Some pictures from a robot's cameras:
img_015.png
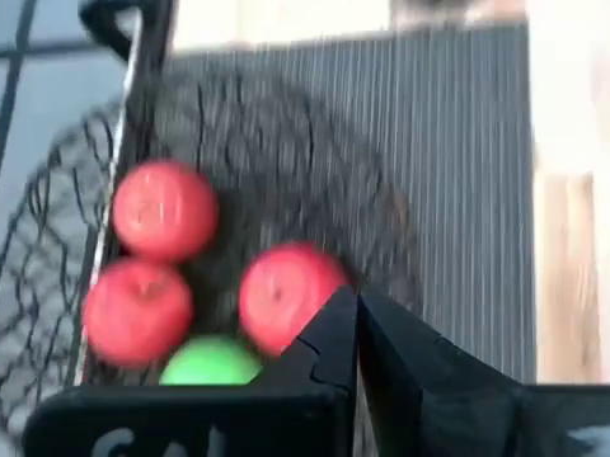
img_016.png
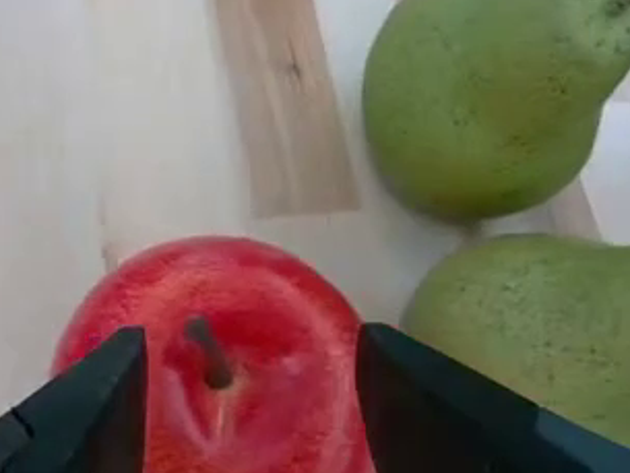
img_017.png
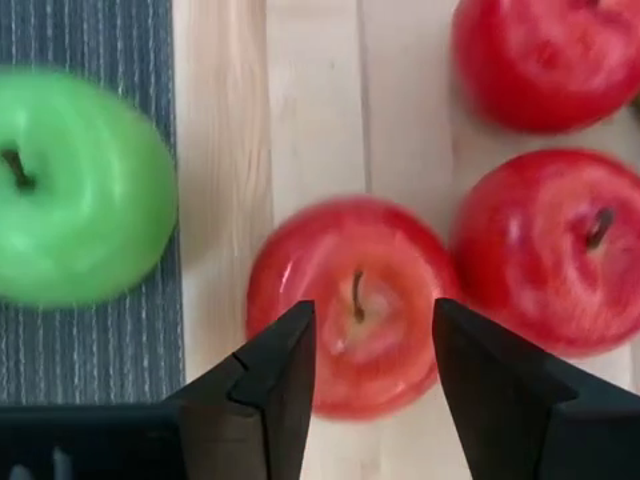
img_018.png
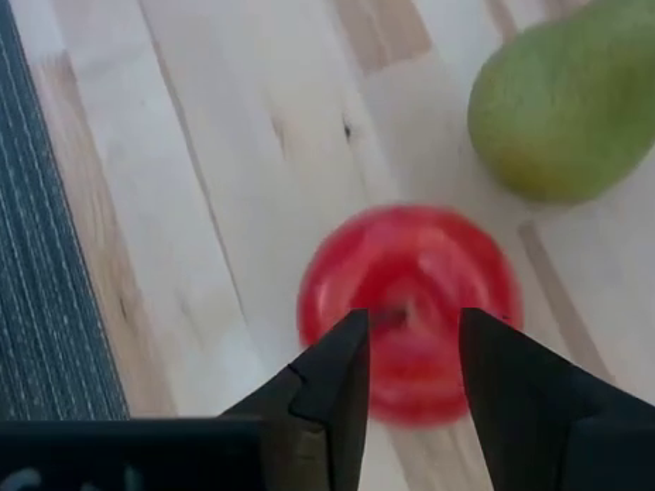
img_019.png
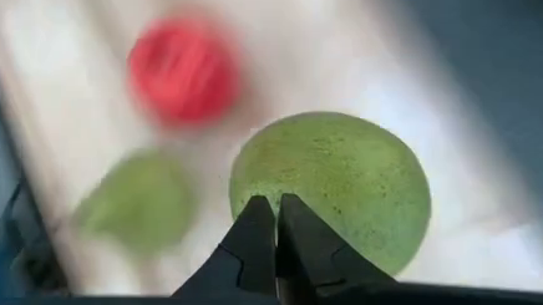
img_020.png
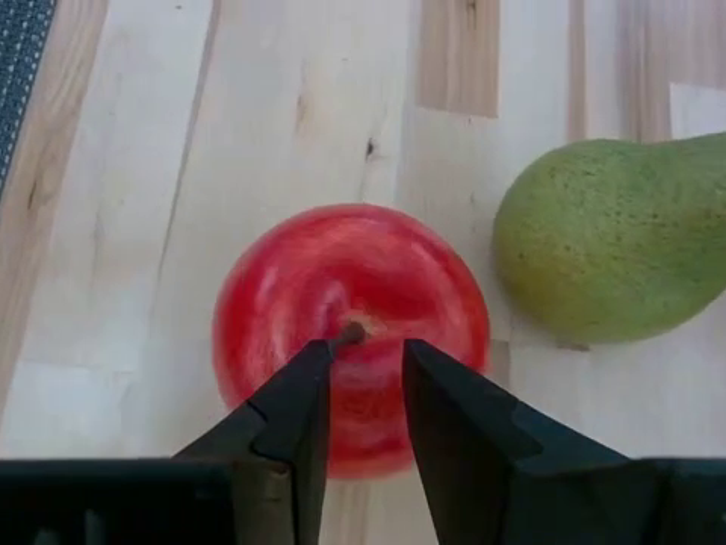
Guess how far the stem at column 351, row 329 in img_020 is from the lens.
Roughly 0.128 m.

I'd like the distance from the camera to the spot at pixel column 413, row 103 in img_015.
Roughly 0.364 m.

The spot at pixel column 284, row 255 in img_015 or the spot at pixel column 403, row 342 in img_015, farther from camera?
The spot at pixel column 284, row 255 in img_015.

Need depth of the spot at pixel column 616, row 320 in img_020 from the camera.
Roughly 0.167 m.

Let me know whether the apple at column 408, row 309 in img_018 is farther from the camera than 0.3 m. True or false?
False.

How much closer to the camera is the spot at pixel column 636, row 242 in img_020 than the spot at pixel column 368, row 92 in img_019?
0.154 m.

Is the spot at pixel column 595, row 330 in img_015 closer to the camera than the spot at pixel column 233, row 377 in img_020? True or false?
False.

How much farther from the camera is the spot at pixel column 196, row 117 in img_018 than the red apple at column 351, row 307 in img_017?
0.105 m.

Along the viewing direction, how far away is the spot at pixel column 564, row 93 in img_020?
Roughly 0.240 m.

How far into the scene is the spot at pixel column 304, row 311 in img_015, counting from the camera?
Roughly 0.272 m.

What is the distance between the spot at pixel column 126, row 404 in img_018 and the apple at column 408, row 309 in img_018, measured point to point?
Roughly 0.151 m.

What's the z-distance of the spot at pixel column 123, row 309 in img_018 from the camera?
Roughly 0.228 m.

